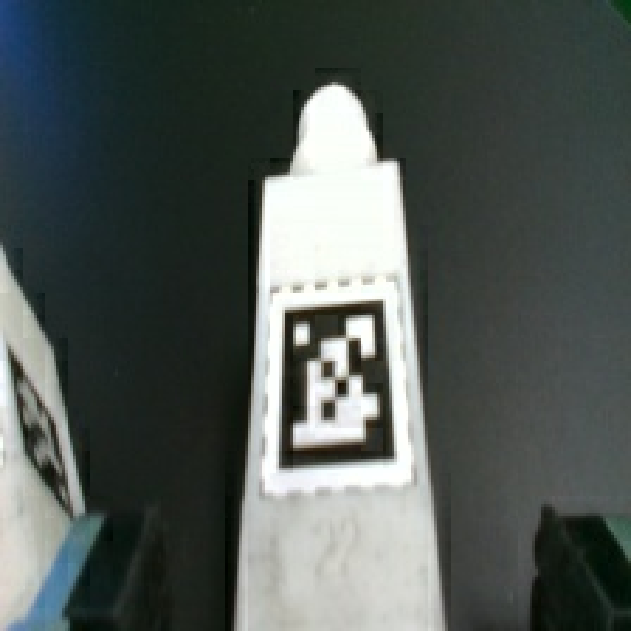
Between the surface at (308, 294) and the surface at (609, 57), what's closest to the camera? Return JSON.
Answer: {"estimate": "surface at (308, 294)"}
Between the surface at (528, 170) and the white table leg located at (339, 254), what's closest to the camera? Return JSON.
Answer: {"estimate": "white table leg located at (339, 254)"}
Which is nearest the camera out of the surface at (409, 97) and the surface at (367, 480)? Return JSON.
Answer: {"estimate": "surface at (367, 480)"}
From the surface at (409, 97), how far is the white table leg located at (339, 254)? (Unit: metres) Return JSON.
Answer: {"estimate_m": 0.08}
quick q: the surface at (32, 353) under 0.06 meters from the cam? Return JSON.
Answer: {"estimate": false}
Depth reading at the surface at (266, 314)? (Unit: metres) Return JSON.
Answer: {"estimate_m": 0.09}
